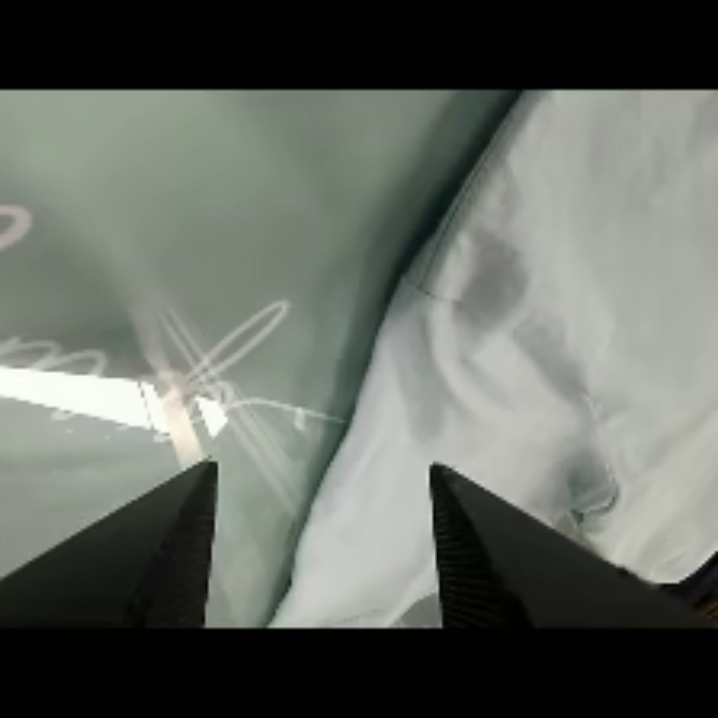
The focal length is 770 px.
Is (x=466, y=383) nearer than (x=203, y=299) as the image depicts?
No

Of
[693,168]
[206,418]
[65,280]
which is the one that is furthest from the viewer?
[693,168]

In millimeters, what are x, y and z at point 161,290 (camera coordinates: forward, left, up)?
(165, 37, 18)

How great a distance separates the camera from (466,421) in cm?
28.3

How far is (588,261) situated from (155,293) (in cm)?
15.6

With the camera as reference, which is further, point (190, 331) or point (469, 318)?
point (469, 318)

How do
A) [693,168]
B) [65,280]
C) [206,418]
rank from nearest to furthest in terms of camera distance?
[65,280] < [206,418] < [693,168]

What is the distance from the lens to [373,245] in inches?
7.62

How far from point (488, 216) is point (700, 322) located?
0.617 feet

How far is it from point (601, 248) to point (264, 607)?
178mm

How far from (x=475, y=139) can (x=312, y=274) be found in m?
0.05

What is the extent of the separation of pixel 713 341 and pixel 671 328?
2.11 inches

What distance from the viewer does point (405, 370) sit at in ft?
0.78

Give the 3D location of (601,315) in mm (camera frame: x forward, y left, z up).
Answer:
(290, -100, 21)

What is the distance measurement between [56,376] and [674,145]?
19.6 centimetres

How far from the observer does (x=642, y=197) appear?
0.822 feet

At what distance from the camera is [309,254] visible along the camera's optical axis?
7.20 inches

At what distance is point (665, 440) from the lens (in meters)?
0.43

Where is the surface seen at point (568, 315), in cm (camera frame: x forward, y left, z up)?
(27.5, -8.4, 2.0)

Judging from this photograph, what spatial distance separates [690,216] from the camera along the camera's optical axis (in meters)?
0.28

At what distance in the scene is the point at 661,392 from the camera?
38.3 cm

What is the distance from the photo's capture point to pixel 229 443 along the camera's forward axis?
0.21m

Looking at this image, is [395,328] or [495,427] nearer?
[395,328]
